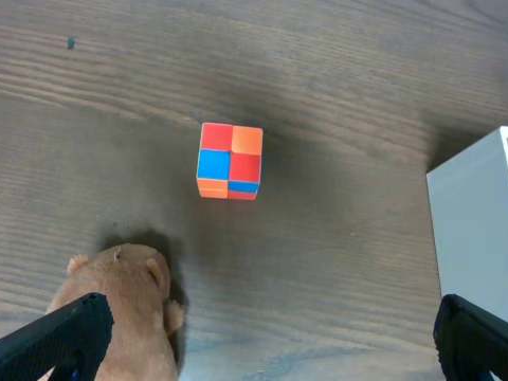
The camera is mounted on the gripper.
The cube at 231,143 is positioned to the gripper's left.
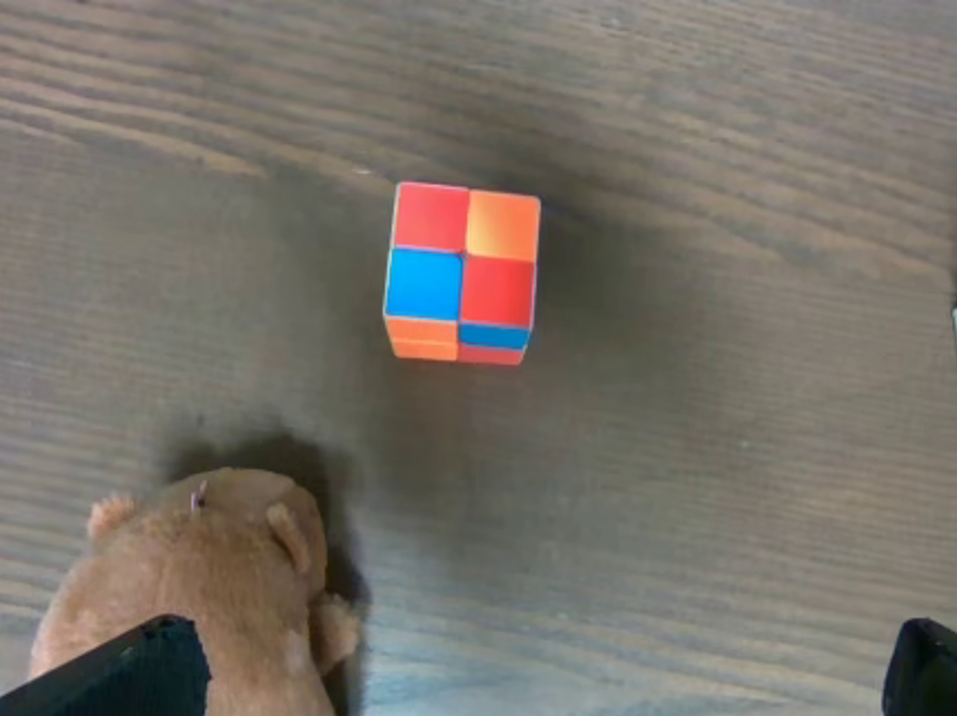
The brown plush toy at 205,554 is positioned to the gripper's left.
